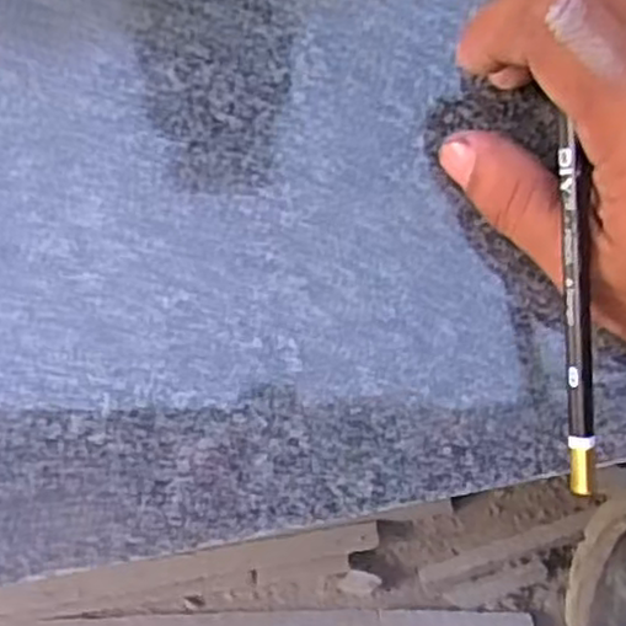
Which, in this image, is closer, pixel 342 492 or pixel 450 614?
pixel 342 492

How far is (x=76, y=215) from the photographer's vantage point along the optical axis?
0.272 m

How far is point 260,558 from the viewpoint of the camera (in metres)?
0.511

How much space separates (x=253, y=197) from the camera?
0.276 m

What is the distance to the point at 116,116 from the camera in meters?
0.277

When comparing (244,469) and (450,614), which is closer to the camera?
(244,469)

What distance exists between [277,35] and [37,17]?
0.241 feet

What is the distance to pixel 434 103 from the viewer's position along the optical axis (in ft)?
0.928

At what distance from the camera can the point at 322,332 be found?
0.887 feet

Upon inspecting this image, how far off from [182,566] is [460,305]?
1.005 ft

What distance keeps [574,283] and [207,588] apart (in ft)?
1.146

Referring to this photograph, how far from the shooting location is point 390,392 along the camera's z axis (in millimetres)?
269

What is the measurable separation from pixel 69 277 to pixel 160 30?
0.267 feet

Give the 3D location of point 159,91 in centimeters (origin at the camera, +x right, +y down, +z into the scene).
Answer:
(-4.7, -6.7, 28.0)

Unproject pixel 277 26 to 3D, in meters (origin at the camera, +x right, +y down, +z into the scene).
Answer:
(-0.011, -0.087, 0.284)

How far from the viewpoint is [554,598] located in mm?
524

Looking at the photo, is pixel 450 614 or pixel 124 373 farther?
pixel 450 614

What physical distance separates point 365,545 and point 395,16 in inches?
12.91

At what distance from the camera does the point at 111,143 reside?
0.276 m

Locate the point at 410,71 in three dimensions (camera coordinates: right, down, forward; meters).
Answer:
(0.030, -0.074, 0.284)

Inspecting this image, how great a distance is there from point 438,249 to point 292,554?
0.974 ft
